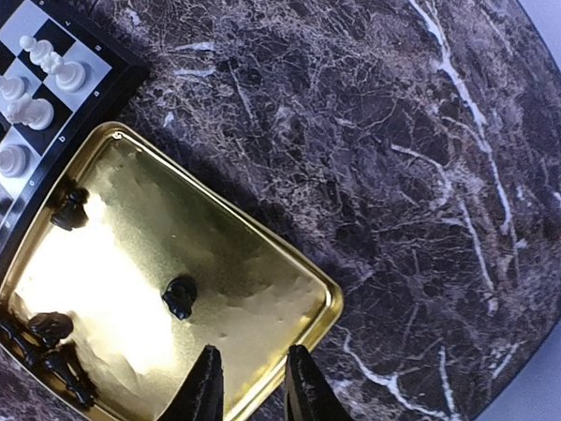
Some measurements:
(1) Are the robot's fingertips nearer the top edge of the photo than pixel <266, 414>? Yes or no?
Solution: Yes
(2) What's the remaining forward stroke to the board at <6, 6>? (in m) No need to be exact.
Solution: 0.13
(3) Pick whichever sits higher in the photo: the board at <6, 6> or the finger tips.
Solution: The board at <6, 6>
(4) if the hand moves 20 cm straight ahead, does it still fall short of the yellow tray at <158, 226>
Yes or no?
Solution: No
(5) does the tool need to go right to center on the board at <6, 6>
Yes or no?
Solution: No
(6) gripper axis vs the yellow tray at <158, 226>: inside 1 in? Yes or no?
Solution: No
